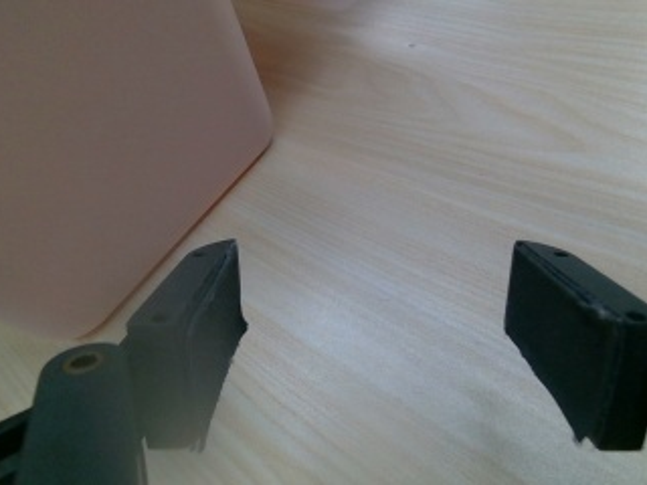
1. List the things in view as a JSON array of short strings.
["pink box-like object", "light wood-grain surface", "dark gripper jaws"]
2. How far away from the viewer does the pink box wall at (57, 152) sit?
13.9 centimetres.
3. Pixel (534, 285) or pixel (263, 292), which one's closer?
Pixel (534, 285).
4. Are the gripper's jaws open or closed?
The gripper's jaws are open, with a gap between them.
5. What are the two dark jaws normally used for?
Gripping and holding objects.
6. How far from the pink box wall at (57, 152) is pixel (263, 292)?
8.6 centimetres.
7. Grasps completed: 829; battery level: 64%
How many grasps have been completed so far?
So far, 829 grasps have been completed.
